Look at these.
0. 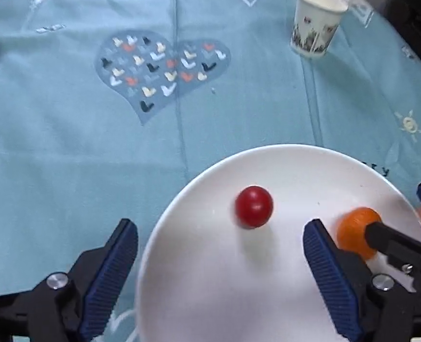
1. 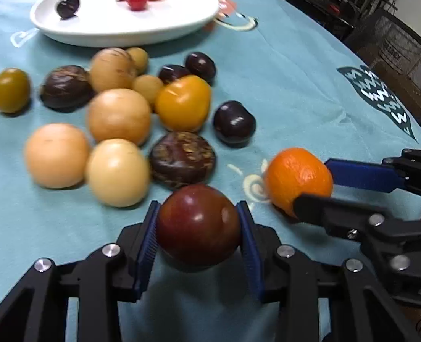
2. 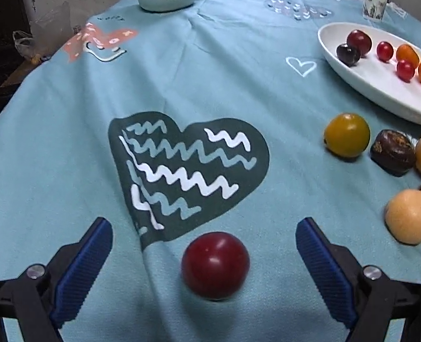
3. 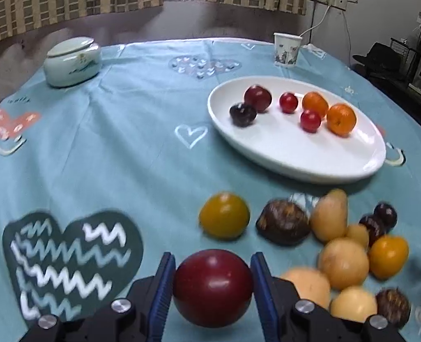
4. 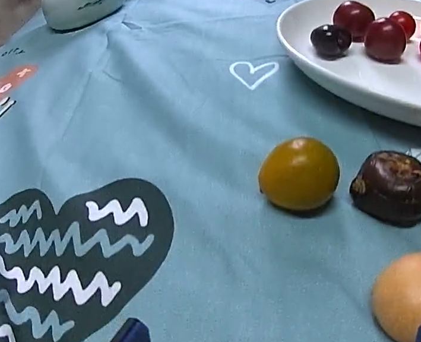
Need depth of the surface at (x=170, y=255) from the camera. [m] 0.184 m
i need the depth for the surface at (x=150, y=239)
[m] 0.193 m
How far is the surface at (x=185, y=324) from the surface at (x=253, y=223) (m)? 0.065 m
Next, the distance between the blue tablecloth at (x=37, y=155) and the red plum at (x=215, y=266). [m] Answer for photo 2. 0.200 m
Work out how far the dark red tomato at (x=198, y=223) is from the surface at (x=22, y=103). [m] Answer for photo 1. 0.175 m
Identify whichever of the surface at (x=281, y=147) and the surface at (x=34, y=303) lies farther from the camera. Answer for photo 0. the surface at (x=281, y=147)
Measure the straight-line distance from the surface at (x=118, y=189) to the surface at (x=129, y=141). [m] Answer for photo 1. 0.038 m
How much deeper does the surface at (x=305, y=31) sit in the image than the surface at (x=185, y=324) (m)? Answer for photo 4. 0.169 m
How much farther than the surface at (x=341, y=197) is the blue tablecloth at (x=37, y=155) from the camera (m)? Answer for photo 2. 0.028 m
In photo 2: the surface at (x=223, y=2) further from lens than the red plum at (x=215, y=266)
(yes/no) yes
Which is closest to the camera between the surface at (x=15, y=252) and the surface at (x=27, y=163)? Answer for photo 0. the surface at (x=15, y=252)
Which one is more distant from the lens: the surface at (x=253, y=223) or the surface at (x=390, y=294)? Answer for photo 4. the surface at (x=253, y=223)
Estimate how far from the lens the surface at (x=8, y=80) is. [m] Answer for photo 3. 0.970 m
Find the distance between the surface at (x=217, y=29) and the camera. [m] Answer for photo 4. 0.392 m
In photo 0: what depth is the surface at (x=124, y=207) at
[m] 0.240 m
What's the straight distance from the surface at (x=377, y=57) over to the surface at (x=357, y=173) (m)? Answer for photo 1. 1.197 m
